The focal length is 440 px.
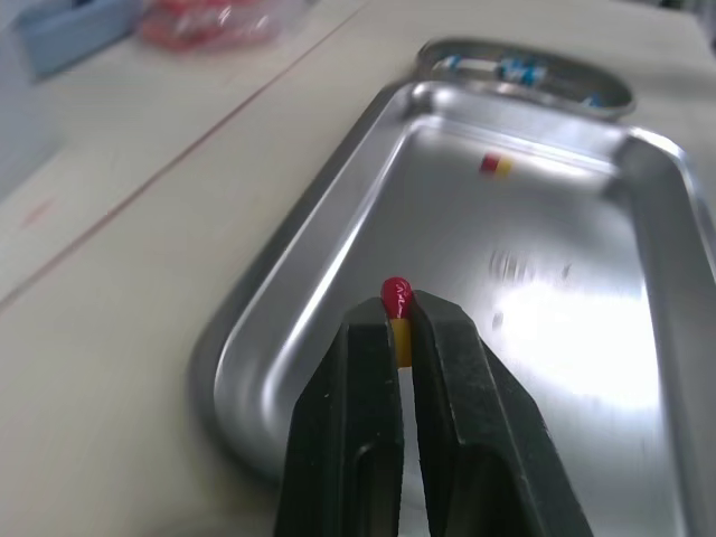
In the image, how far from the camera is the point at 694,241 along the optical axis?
0.748 feet

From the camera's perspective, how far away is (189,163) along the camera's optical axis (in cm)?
25.9

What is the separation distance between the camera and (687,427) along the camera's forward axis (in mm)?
167

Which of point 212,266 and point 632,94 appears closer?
point 212,266

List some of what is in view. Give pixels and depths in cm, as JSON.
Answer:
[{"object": "red-yellow capsule", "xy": [396, 301], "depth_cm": 9.6}]

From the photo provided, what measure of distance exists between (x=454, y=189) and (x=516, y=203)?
0.04 metres

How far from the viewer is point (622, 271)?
0.23 meters

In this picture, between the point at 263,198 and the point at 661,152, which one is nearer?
the point at 263,198

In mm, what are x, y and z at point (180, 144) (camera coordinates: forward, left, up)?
(271, 111, 78)

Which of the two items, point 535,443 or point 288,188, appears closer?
point 535,443

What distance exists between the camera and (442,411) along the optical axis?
0.06 metres

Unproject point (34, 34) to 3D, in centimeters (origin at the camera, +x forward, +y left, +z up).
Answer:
(30.6, 22.8, 16.6)

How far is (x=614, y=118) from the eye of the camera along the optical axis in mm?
319

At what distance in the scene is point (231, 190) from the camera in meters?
0.24

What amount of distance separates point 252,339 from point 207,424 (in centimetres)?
3.3

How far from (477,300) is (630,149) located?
0.642 ft

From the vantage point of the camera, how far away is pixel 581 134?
1.020 feet

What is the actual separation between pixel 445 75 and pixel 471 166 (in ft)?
0.32
